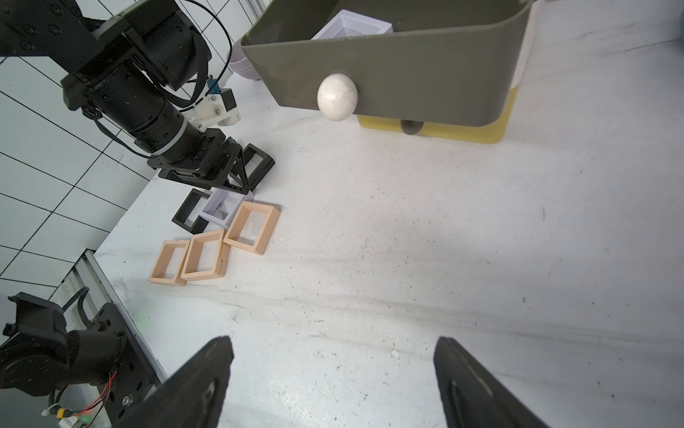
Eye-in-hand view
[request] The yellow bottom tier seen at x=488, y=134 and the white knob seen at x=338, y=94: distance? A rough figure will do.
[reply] approximately 0.22 m
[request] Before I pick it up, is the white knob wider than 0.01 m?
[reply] yes
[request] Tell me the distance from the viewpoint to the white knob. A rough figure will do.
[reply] approximately 0.16 m
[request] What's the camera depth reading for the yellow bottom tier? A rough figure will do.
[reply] approximately 0.29 m
